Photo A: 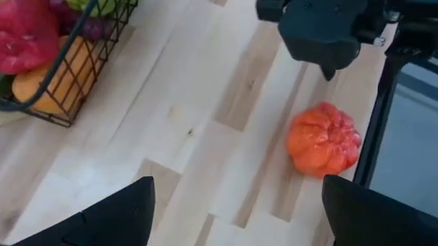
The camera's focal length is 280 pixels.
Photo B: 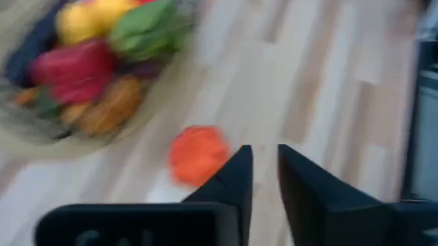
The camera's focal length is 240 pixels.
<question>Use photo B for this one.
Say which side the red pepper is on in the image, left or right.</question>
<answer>left</answer>
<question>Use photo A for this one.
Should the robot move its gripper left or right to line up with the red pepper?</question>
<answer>left</answer>
